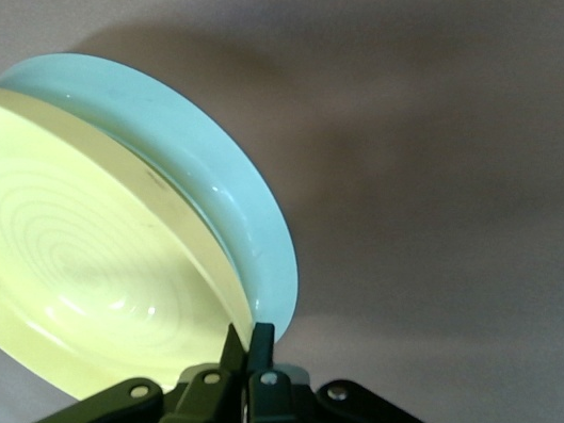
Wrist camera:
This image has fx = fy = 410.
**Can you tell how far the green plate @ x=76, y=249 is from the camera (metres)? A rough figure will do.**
0.17

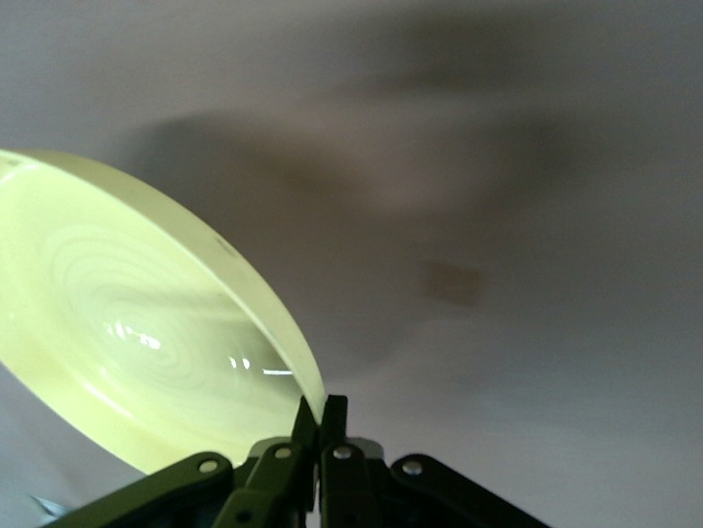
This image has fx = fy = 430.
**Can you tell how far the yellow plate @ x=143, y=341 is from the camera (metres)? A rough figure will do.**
0.19

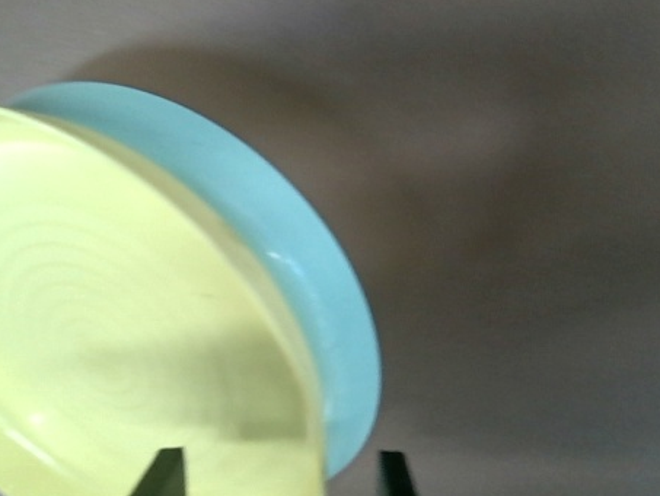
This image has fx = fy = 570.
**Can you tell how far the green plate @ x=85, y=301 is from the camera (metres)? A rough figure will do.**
0.18

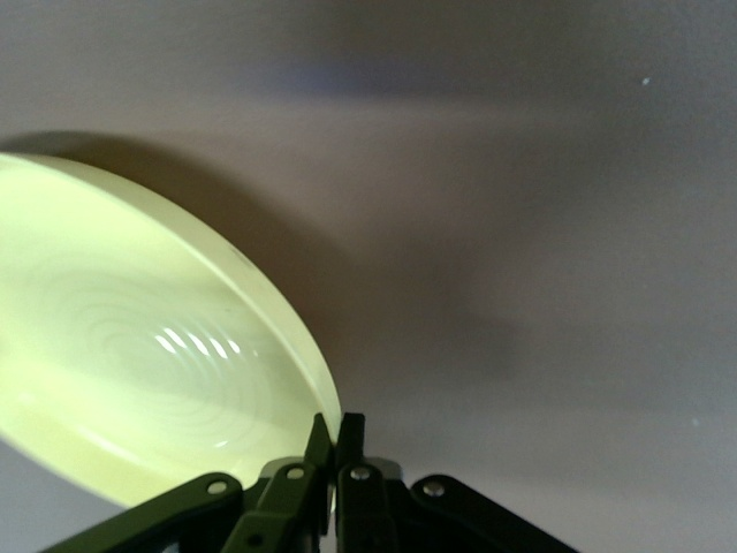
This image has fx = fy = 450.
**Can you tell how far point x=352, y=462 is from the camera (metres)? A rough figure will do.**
0.12

